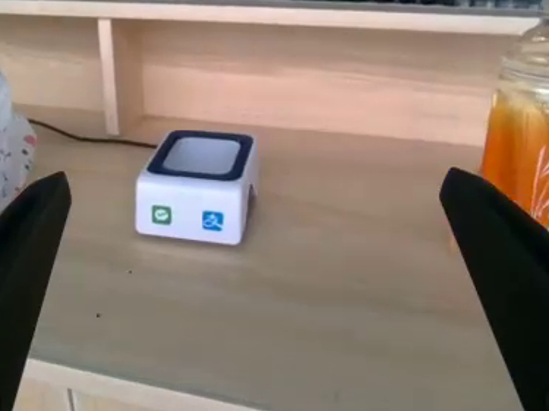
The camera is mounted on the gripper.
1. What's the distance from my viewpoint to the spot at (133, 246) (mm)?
roughly 359 millimetres
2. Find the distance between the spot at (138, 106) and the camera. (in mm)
roughly 680 millimetres
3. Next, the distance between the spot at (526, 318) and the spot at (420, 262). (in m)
roughly 0.283 metres
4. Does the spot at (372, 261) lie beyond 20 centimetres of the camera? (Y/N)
Y
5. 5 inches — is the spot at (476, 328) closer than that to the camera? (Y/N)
N
